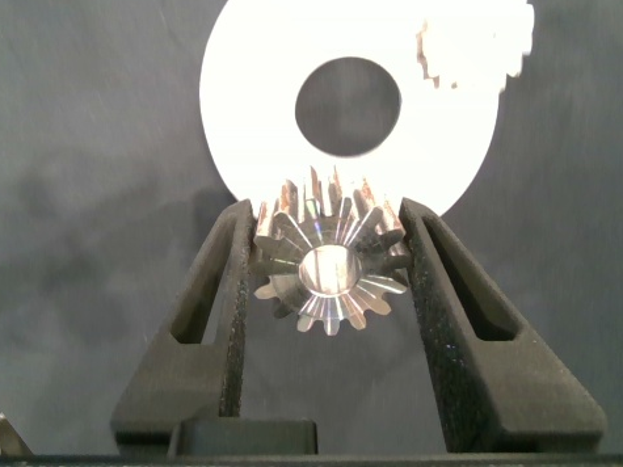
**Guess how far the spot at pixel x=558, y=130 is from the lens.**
8.3 in

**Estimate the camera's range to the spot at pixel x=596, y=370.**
9.9 in

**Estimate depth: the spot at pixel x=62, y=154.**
8.3 in

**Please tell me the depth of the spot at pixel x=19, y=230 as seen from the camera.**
8.8 in

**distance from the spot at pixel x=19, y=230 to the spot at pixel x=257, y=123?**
5.7 in

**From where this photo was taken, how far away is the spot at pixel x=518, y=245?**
9.0 in

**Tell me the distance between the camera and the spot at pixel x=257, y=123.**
8.0 in

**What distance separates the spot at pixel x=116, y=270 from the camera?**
9.1 in

